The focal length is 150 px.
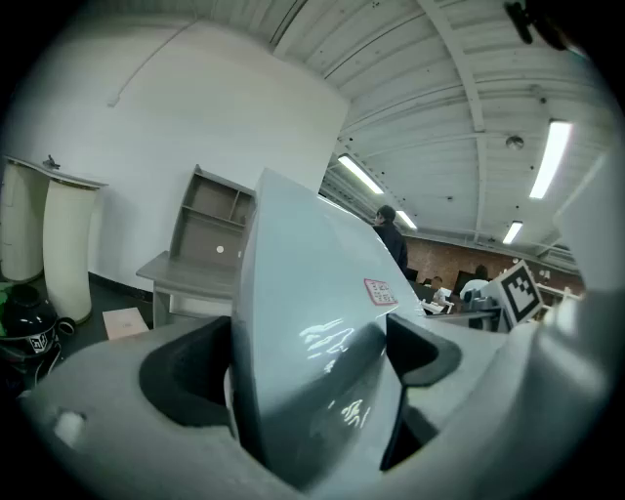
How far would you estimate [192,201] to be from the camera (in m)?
0.809

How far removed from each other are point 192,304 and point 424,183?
3628 millimetres

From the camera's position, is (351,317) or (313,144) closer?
(351,317)

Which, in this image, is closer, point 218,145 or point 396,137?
point 218,145

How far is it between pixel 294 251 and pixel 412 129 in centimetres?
247.0

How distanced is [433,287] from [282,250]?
324.8 cm

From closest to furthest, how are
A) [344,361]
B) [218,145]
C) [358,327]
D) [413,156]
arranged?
[344,361], [358,327], [218,145], [413,156]

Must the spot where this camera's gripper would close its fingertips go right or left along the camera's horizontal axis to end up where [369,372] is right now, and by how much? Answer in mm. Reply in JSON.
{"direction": "right", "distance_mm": 29}

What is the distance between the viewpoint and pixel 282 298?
3.17 inches

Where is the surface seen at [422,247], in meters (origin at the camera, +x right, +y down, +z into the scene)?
(3.749, -0.054, 4.390)

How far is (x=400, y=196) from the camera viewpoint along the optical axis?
3156 mm

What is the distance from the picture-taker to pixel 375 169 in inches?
101.69

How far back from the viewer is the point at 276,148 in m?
1.039

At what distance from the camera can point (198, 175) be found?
0.714m

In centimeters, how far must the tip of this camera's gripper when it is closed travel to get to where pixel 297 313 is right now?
3.9

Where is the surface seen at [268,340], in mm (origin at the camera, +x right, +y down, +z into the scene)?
(-21, 43, 62)

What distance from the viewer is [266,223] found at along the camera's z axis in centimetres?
10.6

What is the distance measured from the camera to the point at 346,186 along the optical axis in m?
3.451

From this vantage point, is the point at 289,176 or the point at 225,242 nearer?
the point at 225,242

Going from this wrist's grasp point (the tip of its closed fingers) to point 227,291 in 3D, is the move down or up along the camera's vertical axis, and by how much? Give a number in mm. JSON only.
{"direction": "down", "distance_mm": 186}

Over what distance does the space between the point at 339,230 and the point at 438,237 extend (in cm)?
554.4

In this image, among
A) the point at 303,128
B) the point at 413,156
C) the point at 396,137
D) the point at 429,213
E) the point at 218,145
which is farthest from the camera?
the point at 429,213

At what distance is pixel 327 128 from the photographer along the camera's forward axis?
1238mm

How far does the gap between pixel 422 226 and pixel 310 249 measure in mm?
5399

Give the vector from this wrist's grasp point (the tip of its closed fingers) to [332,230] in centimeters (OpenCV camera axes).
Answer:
(1.1, -7.1, 3.3)

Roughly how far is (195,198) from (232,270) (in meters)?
0.583

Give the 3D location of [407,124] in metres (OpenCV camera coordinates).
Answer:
(1.238, -1.634, 1.384)
